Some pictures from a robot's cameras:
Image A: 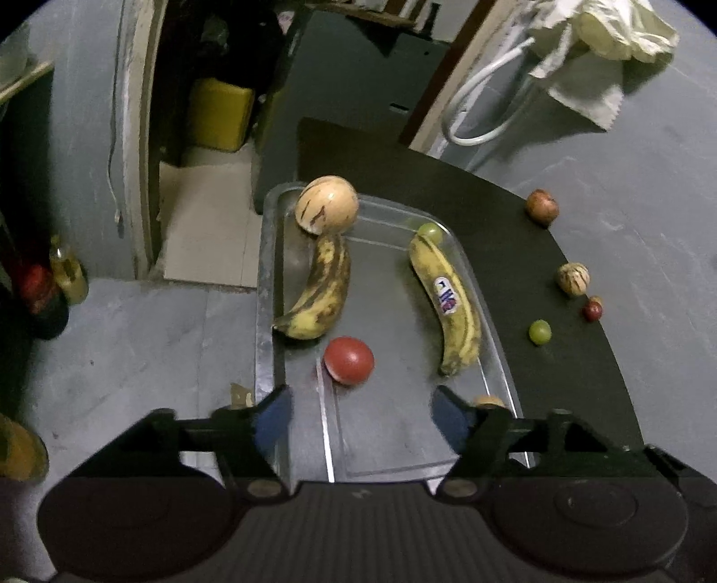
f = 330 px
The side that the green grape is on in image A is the right.
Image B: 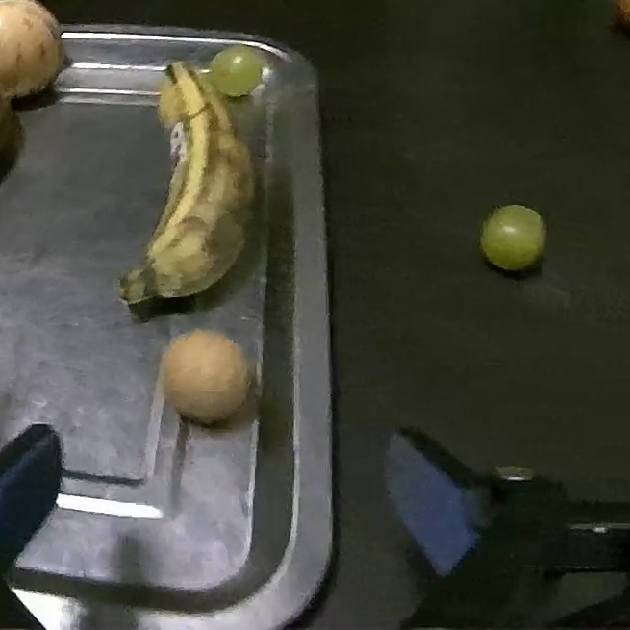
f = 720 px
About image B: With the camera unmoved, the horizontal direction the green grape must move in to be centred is left.
